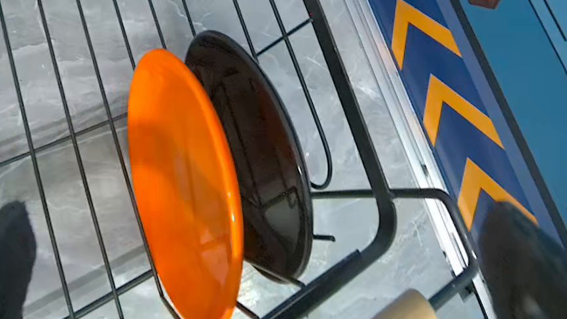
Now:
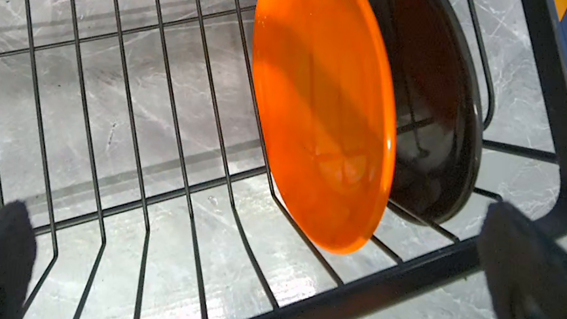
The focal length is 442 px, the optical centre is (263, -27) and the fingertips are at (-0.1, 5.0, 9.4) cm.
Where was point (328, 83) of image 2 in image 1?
[198, 174]
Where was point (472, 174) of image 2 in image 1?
[309, 225]
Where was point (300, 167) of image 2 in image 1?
[184, 261]
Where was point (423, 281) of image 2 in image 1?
out of view
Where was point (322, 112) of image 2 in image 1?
[199, 203]
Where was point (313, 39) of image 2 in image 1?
[180, 136]
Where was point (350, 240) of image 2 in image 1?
[220, 316]
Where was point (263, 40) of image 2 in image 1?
[137, 144]
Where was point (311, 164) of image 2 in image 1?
[194, 255]
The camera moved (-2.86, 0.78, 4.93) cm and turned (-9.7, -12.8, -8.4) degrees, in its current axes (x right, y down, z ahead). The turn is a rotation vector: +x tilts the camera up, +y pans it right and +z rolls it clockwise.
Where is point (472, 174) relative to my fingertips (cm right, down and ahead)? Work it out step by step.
In image 1: (309, 225)
Lens distortion: small
With the camera's turn undone = (309, 225) rotated by (9.7, 12.8, 8.4) degrees = (373, 152)
Parallax in x = 373 - 472 = -99 px
Pixels from centre = 373 - 263 = 110 px
Depth = (focal length * move right - pixels from centre * move ahead) / parallax = (442 * (-2.86) - 110 * 4.93) / (-99) = (-1264.12 - 542.3) / (-99) = -1806.42 / (-99) = 18.2 cm
Right of the camera ≈ 8.6 cm
Down from the camera ≈ 7.8 cm
From the fingertips = (right, down, depth) - fingertips = (8.6, 7.8, 18.2) - (-0.1, 5.0, 9.4) = (8.7, 2.8, 8.8) cm
If I closed now, would that point be between the fingertips? no
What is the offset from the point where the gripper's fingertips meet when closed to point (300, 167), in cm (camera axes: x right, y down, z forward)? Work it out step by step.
In image 1: (184, 261)
Lens distortion: small
With the camera's turn undone = (184, 261) rotated by (9.7, 12.8, 8.4) degrees = (254, 153)
Parallax in x = 254 - 300 = -46 px
Pixels from centre = 254 - 263 = -9 px
Depth = (focal length * move right - pixels from centre * move ahead) / parallax = (442 * (-2.86) - (-9) * 4.93) / (-46) = (-1264.12 - (-44.37)) / (-46) = -1219.75 / (-46) = 26.5 cm
Right of the camera ≈ 2.2 cm
Down from the camera ≈ 10.9 cm
From the fingertips = (right, down, depth) - fingertips = (2.2, 10.9, 26.5) - (-0.1, 5.0, 9.4) = (2.3, 5.9, 17.1) cm
If I closed now, would that point be between the fingertips? no
